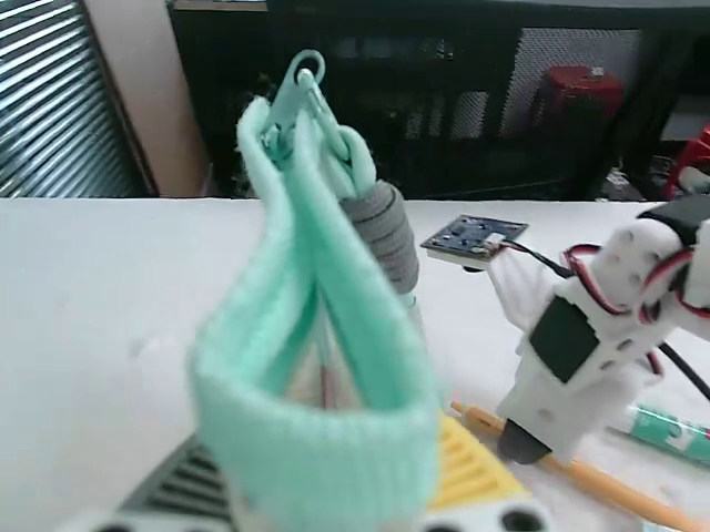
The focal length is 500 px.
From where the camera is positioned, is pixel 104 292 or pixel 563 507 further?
pixel 104 292

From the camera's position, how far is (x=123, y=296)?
0.465 metres

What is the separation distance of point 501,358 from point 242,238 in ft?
0.957

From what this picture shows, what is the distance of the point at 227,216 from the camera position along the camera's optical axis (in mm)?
563

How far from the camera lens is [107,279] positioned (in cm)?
48.3

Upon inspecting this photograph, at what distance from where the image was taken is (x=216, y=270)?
0.490 meters

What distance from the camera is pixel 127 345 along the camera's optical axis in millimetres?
420

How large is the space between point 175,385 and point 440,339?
8.34 inches

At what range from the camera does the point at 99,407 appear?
370 mm

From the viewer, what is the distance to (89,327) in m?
0.434

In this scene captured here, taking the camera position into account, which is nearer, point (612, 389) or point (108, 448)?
point (612, 389)

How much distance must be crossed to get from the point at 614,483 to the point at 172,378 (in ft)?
1.029

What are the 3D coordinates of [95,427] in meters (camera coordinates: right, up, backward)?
(-0.184, -0.113, -0.356)

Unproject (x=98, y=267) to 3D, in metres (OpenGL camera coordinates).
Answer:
(-0.256, 0.001, -0.499)

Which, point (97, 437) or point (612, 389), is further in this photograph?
point (97, 437)

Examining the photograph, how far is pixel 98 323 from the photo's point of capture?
43.8 cm

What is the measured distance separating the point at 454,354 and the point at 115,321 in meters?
0.292
